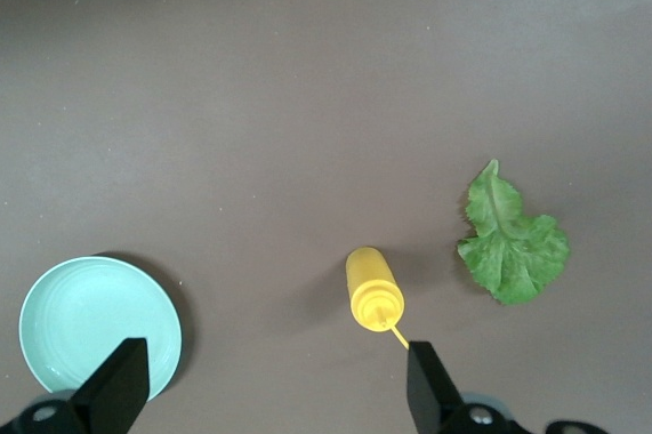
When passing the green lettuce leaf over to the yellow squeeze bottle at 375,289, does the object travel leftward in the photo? yes
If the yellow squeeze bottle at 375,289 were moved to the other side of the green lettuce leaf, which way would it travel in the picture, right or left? right
